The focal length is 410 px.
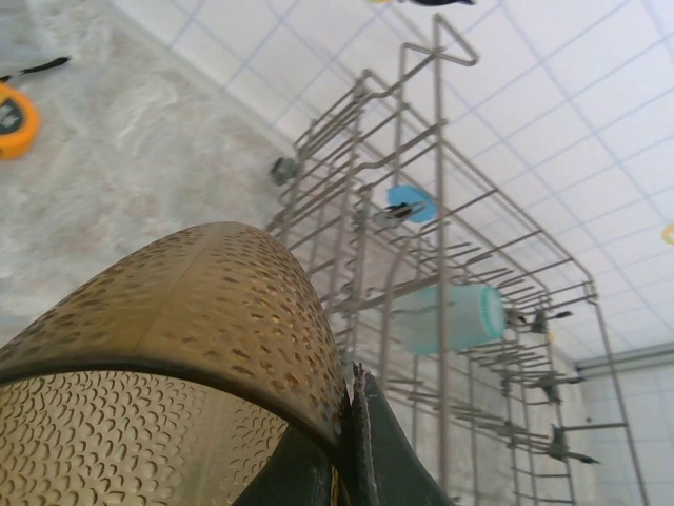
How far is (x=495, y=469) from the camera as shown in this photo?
56.0 centimetres

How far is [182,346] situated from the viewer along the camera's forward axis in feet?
0.205

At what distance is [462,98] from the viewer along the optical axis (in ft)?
1.592

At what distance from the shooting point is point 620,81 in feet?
1.449

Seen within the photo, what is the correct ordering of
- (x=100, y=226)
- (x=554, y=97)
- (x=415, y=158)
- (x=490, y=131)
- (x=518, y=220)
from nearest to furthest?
(x=100, y=226) < (x=554, y=97) < (x=490, y=131) < (x=415, y=158) < (x=518, y=220)

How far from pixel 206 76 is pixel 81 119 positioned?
18.4 centimetres

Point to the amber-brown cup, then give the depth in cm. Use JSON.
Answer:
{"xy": [191, 317], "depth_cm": 6.9}

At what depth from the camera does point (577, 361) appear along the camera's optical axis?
3.051 ft

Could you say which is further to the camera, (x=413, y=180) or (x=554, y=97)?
(x=413, y=180)

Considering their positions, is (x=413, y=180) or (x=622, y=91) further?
(x=413, y=180)

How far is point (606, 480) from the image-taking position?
0.781 meters

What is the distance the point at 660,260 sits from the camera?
0.645 m

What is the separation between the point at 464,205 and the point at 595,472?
23.08 inches

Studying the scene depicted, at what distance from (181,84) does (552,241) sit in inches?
22.48

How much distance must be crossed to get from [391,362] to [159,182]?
33.0cm

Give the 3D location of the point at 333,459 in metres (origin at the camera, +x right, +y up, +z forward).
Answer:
(0.000, -0.034, 0.068)

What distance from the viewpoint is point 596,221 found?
0.603 metres

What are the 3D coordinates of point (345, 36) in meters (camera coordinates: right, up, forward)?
(0.011, 0.239, 0.449)
